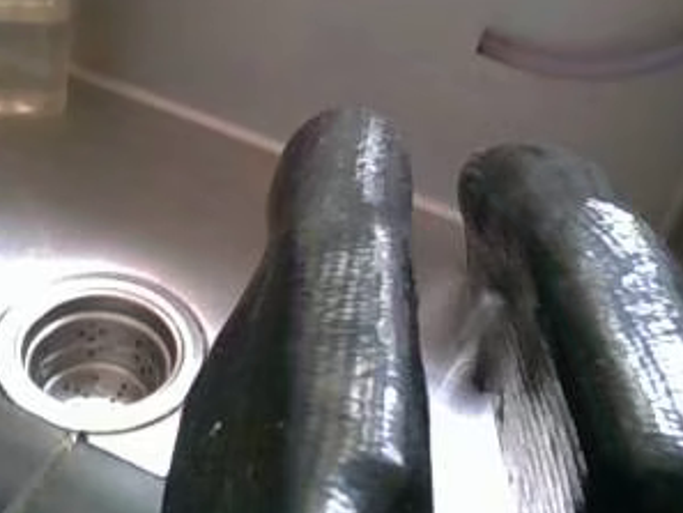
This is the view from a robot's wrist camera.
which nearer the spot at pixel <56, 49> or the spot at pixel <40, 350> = the spot at pixel <40, 350>
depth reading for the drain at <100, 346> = 500 mm
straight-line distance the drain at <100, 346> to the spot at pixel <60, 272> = 49 mm
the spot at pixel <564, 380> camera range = 65 mm
